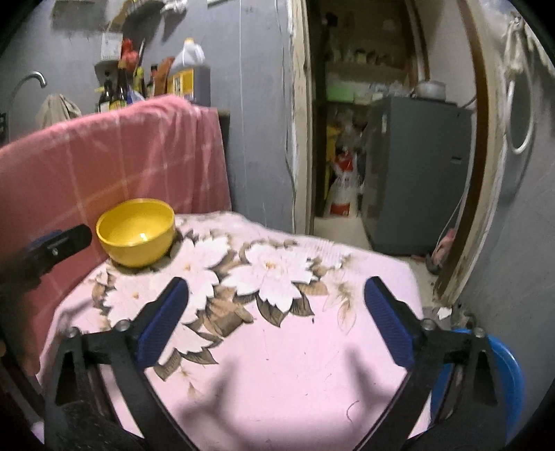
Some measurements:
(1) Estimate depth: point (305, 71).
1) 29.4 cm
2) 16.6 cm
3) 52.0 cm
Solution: 3
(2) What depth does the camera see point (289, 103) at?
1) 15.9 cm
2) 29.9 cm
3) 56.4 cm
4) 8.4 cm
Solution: 3
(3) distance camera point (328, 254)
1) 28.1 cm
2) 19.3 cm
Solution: 1
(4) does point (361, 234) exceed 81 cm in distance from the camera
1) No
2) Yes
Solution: 2
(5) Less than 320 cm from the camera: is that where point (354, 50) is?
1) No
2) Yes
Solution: 2
